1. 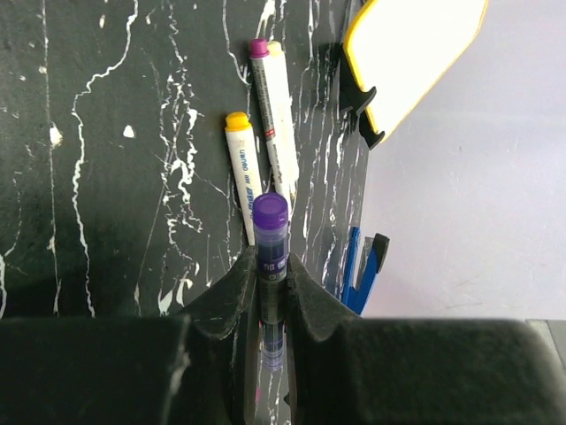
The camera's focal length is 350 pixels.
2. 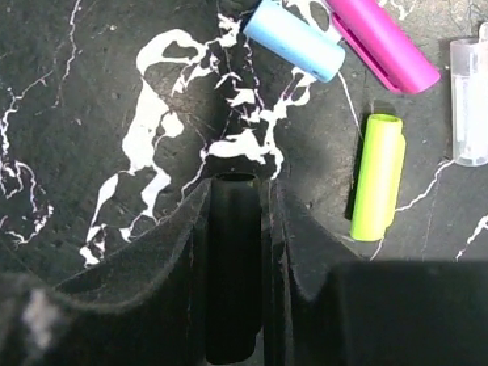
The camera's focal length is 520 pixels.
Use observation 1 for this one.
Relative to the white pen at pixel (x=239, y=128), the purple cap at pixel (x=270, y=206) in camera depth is closer.
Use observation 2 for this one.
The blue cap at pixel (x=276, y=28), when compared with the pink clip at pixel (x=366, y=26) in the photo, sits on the left.
